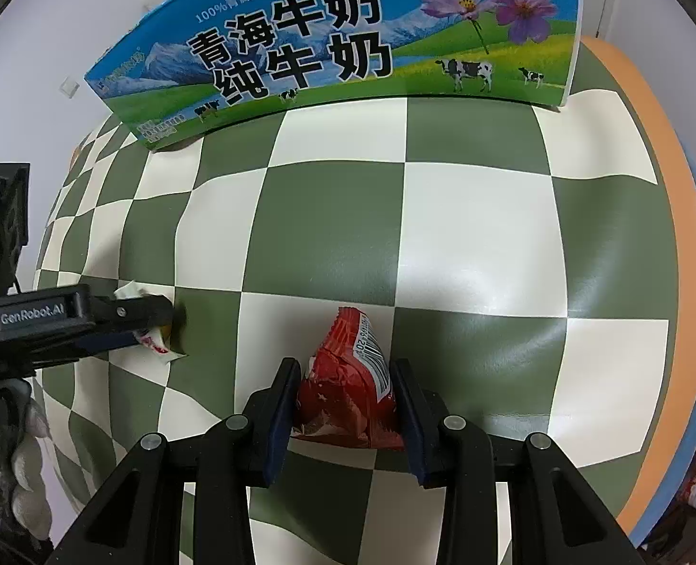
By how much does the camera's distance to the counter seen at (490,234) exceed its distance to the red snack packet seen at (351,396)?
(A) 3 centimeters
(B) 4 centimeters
B
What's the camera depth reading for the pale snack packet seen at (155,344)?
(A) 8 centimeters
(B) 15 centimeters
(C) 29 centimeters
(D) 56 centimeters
B
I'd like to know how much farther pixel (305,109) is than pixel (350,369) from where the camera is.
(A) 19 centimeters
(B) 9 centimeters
B
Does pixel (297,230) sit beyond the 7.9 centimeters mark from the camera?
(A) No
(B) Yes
B
